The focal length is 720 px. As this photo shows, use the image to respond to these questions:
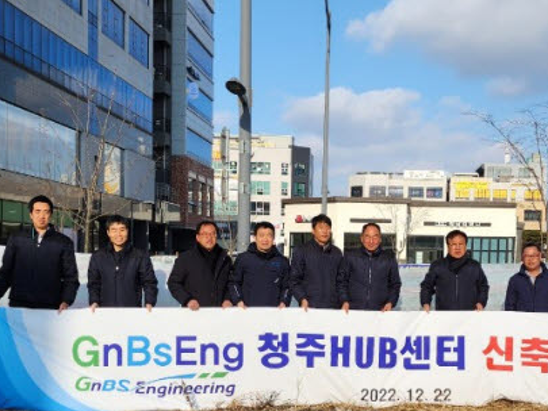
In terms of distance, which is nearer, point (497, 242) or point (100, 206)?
point (100, 206)

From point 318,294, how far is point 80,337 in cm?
252

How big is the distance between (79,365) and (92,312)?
1.81ft

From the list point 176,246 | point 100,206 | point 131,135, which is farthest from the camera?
point 176,246

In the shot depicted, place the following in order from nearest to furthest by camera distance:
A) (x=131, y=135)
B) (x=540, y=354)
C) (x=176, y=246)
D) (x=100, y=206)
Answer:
(x=540, y=354)
(x=100, y=206)
(x=131, y=135)
(x=176, y=246)

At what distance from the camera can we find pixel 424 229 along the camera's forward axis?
230 feet

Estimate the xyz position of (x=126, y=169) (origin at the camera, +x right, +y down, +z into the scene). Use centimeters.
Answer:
(-921, -208, 4856)

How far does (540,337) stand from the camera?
7.20 meters

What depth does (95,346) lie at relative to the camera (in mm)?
7562

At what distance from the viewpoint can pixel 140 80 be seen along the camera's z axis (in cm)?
5281

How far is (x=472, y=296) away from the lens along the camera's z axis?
25.7 ft

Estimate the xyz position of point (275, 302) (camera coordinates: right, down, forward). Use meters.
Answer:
(0.03, 1.10, 8.03)

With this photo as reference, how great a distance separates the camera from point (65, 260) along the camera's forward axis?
7908mm

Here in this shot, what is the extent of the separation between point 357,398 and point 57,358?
10.2 feet

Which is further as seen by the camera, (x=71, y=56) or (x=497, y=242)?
(x=497, y=242)

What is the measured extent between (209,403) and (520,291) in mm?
3594

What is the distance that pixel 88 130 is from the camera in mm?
40376

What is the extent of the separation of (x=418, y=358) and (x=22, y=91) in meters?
32.2

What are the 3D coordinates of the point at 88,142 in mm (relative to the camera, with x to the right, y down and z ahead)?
(-9872, -3221, 41799)

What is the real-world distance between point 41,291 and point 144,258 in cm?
108

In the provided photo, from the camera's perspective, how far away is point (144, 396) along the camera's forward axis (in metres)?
7.48

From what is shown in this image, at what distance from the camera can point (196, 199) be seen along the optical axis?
67677 mm

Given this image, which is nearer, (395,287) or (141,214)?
(395,287)
